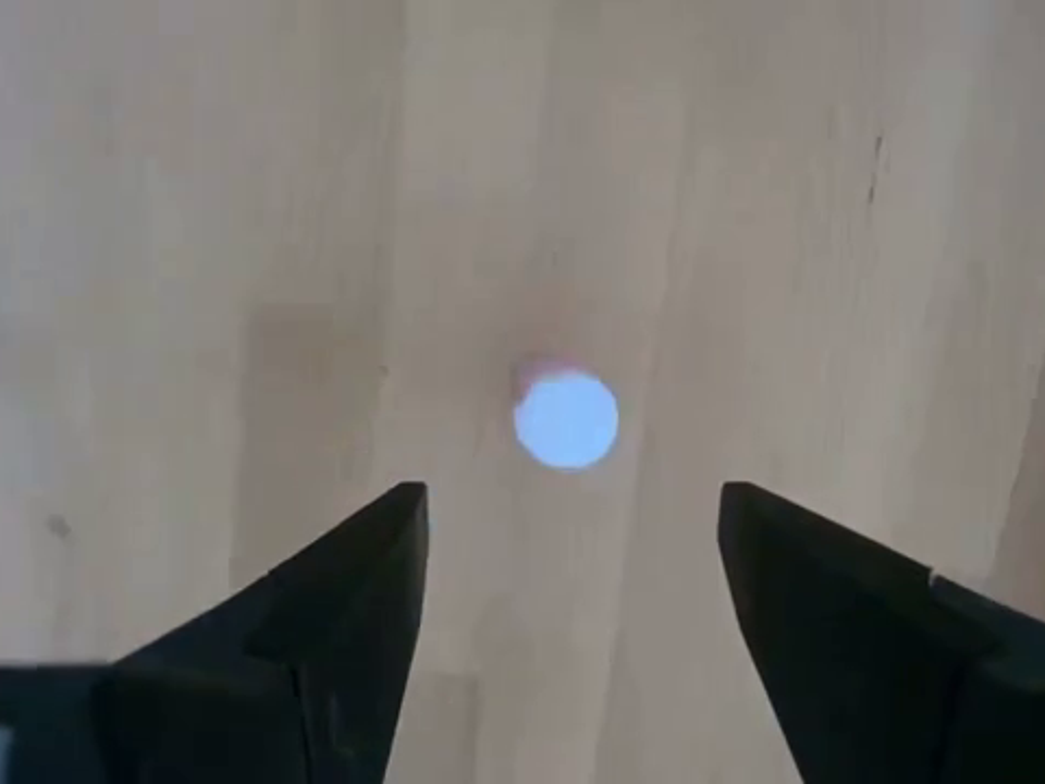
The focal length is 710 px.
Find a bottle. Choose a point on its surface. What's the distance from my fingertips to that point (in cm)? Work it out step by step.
Where the fingertips would meet: pixel (574, 509), depth ≈ 10.9 cm
Bottle: pixel (567, 419), depth ≈ 18.8 cm
Forward = object depth − fingertip depth = 18.8 − 10.9 = 7.9 cm
Right of the fingertips ≈ 0.6 cm
Down from the fingertips ≈ -1.0 cm
Total distance = √(forward² + right² + down²) = √(7.9² + 0.6² + (-1.0)²) = 8.0 cm
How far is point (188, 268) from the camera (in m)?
0.241
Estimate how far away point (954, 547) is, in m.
0.263
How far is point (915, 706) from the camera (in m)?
0.062
